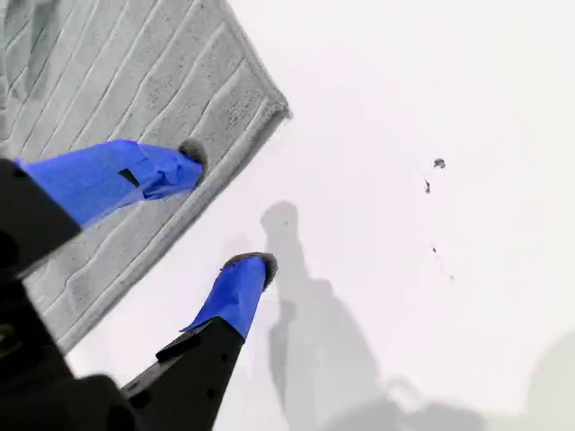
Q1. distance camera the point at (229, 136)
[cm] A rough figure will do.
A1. 19 cm

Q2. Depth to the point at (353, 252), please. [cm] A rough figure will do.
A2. 16 cm

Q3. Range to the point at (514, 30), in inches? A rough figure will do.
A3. 5 in

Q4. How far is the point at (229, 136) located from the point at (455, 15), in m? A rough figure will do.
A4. 0.10 m

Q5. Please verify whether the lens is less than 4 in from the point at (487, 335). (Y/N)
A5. N

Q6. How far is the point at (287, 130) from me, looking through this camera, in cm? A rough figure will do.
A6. 18 cm

